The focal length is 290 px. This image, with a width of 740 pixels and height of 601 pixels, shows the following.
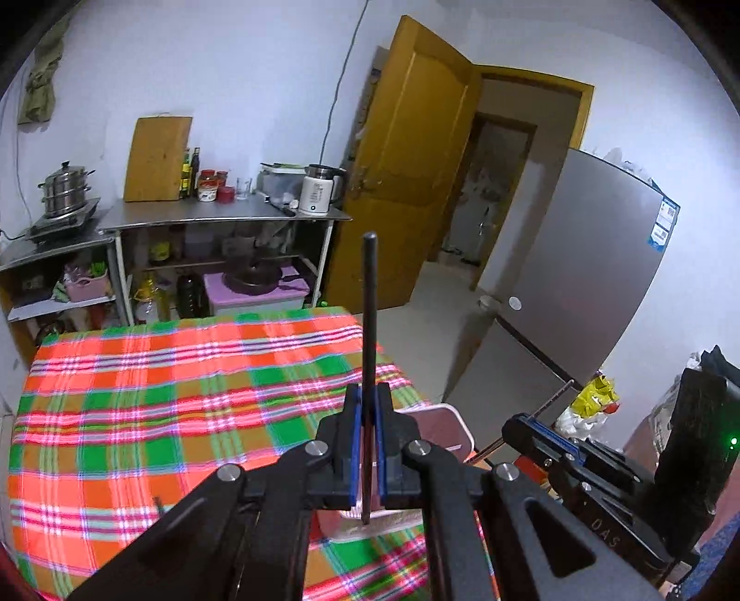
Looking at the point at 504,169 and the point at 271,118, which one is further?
the point at 504,169

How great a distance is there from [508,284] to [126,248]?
3.090 meters

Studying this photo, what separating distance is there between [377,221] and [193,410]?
148.3 cm

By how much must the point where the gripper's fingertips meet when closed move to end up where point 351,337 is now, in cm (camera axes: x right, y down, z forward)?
(-2.8, 0.7, 46.7)

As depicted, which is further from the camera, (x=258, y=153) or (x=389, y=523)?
(x=258, y=153)

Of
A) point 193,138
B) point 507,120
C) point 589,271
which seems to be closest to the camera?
point 589,271

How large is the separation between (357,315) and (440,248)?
195.9cm

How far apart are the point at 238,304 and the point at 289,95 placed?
1.165 metres

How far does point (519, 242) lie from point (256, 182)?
7.847 feet

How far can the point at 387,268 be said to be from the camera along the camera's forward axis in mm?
1904

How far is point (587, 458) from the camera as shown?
0.133 meters

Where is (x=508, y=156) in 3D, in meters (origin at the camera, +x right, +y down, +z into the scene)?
(1.658, -1.866, 2.602)

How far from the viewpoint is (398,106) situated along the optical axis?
1.198 m

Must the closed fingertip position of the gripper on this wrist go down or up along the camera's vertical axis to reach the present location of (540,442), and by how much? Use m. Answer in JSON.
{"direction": "down", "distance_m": 0.038}

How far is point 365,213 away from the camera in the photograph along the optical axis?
151.6 centimetres

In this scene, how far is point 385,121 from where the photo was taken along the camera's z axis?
48.18 inches

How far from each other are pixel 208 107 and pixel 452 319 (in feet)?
7.572

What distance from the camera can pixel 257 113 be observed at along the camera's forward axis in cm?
113.8

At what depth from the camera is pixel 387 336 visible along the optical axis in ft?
6.174

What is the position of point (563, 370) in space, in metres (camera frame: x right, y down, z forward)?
(0.747, 0.198, 0.873)

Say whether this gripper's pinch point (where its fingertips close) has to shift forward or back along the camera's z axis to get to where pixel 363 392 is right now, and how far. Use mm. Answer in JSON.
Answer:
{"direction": "back", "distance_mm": 22}

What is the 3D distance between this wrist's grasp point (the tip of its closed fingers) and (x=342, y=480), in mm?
61

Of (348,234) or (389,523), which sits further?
(348,234)

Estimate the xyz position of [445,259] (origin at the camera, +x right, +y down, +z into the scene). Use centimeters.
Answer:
(102.8, -75.4, 350.7)

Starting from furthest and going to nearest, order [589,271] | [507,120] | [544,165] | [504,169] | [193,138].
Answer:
[504,169] > [507,120] > [544,165] > [193,138] > [589,271]

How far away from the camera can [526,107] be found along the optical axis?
1944 millimetres

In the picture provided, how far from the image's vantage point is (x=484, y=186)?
3310mm
